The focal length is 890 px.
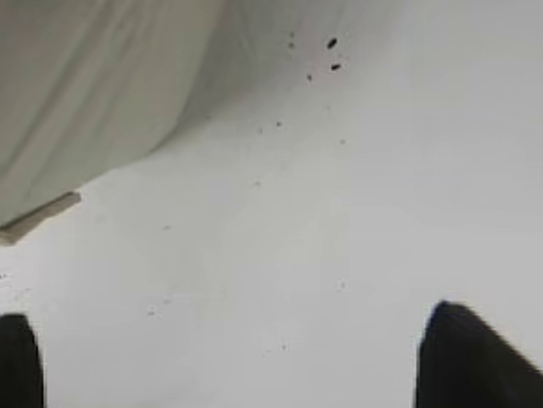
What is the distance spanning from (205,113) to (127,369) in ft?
0.30

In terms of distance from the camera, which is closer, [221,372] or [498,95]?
[498,95]

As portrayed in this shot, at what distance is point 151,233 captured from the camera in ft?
0.90

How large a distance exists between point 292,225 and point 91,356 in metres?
0.09

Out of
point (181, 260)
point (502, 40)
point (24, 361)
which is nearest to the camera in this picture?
point (24, 361)

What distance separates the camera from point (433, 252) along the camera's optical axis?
0.793 feet

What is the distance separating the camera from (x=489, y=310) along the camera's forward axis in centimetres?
24.0

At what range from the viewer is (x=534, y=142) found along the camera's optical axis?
22.4cm

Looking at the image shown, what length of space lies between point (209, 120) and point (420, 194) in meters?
0.07

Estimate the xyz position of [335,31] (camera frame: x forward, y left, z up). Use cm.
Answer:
(23.6, -1.7, 4.6)

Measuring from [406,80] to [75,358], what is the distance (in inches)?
5.86

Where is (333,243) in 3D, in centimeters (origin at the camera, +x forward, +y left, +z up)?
(25.3, -1.8, -1.1)

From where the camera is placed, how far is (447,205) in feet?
0.78

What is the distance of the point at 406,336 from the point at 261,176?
0.06 metres

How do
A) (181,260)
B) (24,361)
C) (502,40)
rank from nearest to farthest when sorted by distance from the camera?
(24,361), (502,40), (181,260)

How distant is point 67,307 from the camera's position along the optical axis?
29.7cm

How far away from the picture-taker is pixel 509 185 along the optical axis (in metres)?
0.23

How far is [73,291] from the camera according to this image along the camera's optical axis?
0.29 metres

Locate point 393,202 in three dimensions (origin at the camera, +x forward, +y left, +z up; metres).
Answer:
(0.243, -0.033, 0.001)

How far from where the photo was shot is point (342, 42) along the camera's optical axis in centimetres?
23.6

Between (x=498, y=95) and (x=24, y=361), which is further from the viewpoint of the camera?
(x=498, y=95)

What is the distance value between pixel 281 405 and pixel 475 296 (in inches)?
2.81
